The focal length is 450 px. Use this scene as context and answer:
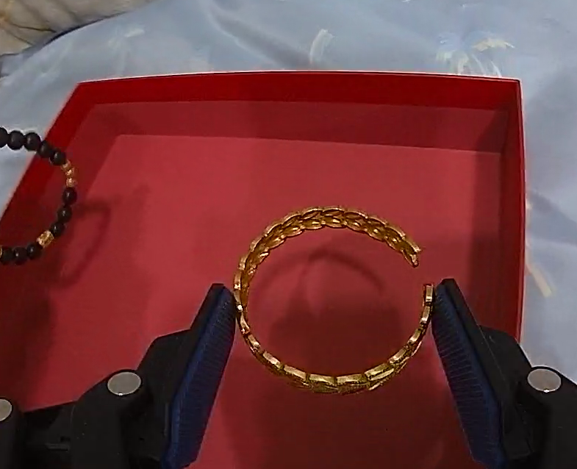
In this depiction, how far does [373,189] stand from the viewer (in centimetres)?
20.9

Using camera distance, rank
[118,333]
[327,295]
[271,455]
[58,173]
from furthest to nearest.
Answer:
1. [58,173]
2. [118,333]
3. [327,295]
4. [271,455]

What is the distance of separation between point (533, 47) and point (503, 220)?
94 mm

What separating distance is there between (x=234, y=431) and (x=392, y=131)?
15.2 cm

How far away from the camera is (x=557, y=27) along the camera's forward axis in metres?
0.184

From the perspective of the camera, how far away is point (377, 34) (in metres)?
0.224

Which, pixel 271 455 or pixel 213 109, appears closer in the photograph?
pixel 271 455

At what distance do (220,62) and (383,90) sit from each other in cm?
12.8

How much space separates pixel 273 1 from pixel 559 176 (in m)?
0.194

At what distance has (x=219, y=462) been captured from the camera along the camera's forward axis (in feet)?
0.567

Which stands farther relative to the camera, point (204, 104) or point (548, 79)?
point (204, 104)

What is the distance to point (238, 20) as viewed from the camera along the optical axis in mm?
268

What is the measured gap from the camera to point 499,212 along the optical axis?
184 mm

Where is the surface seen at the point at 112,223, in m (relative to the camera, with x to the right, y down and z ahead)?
(-0.100, -0.004, 0.247)

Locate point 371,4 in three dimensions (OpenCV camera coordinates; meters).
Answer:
(0.045, -0.130, 0.230)

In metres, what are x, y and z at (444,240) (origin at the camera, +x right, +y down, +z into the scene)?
(0.067, 0.004, 0.188)

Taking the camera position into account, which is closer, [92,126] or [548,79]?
[548,79]

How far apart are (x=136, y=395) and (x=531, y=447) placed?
71 mm

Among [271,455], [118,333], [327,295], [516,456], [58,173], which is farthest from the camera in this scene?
[58,173]

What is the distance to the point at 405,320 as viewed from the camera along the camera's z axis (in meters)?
0.178

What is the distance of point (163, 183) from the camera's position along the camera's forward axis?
0.816ft

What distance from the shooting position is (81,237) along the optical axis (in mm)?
249

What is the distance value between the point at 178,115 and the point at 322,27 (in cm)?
9.5
